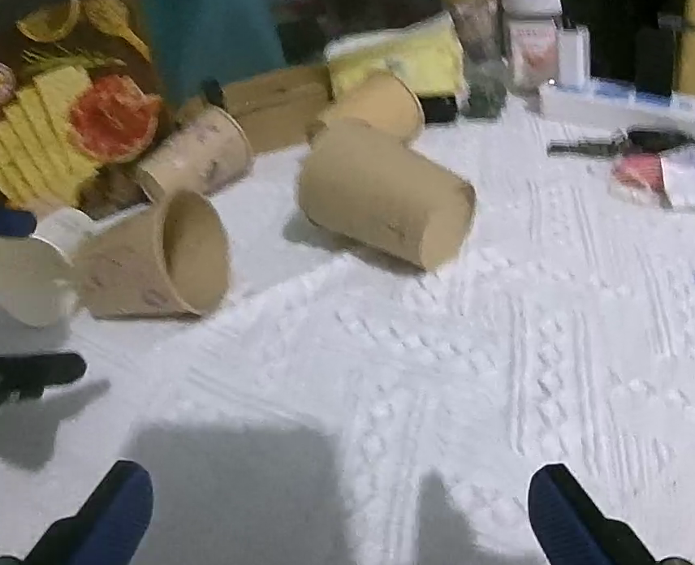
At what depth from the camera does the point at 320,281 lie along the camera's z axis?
292 mm

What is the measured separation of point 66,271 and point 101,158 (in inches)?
6.34

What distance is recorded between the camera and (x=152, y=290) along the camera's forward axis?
0.845ft

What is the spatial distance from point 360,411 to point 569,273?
0.463ft

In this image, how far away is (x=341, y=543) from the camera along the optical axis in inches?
6.40

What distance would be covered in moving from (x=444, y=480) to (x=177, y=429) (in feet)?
0.415

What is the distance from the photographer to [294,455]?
7.82 inches

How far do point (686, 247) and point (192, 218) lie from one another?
0.300 metres

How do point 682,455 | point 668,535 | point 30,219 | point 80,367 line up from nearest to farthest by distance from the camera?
point 668,535 < point 682,455 < point 80,367 < point 30,219

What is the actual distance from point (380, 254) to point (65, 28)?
33.7 centimetres

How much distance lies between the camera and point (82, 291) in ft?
0.905

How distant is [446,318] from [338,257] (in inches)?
3.38

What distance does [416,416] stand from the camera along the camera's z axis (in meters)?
0.203

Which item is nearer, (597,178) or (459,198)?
(459,198)

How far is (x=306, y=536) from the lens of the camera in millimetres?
167

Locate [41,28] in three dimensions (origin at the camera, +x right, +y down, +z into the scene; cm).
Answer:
(-26.2, -22.8, 33.2)

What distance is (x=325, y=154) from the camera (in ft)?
0.898

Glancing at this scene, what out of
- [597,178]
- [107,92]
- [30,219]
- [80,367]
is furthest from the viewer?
[107,92]

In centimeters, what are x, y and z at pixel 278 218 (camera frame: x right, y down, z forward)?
(-5.2, -4.8, 36.8)

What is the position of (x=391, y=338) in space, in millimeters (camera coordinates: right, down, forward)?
(22, 27, 244)

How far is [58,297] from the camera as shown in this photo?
31.1 cm

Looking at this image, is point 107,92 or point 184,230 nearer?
point 184,230

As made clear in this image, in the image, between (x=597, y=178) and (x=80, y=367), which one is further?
(x=597, y=178)
